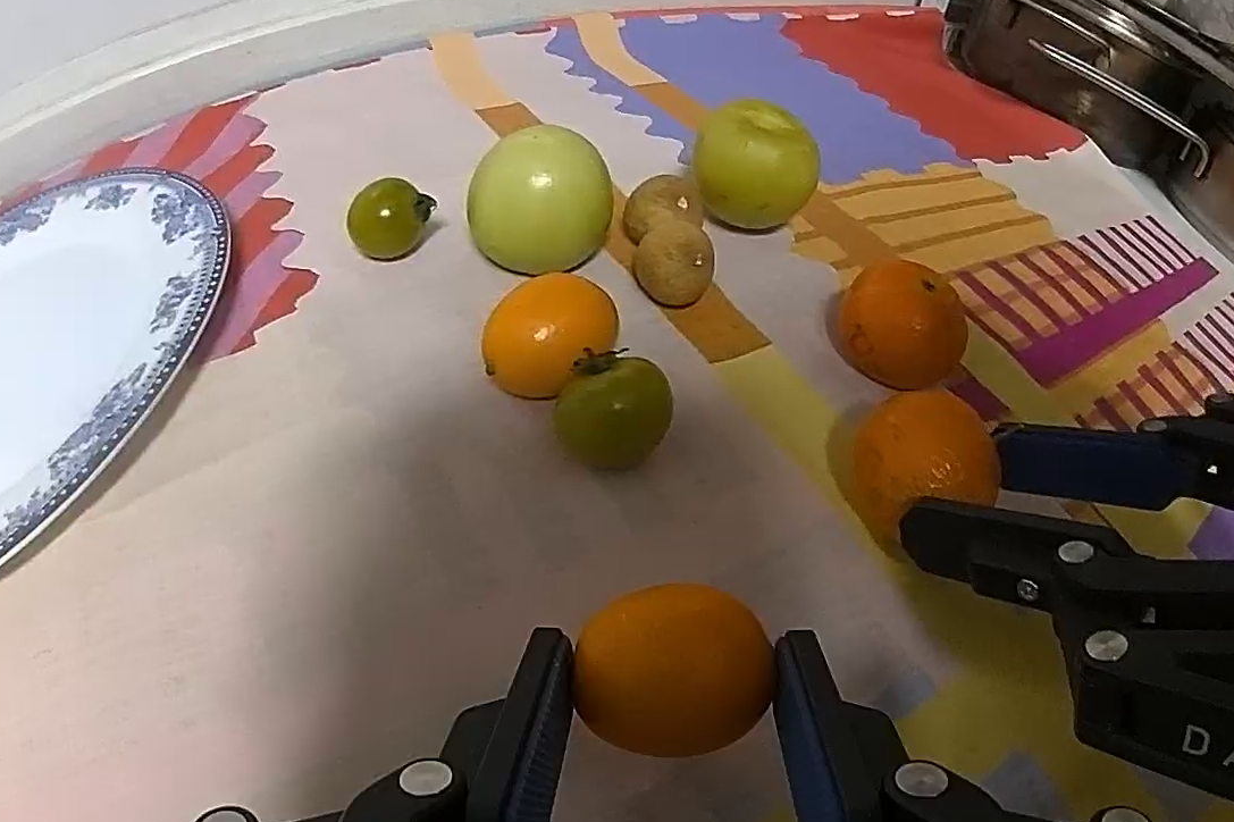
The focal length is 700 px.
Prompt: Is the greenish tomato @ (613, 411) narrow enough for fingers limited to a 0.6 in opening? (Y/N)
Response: N

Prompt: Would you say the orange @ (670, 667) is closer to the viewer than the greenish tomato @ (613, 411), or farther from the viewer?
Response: closer

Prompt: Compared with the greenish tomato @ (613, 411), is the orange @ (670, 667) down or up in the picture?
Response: down

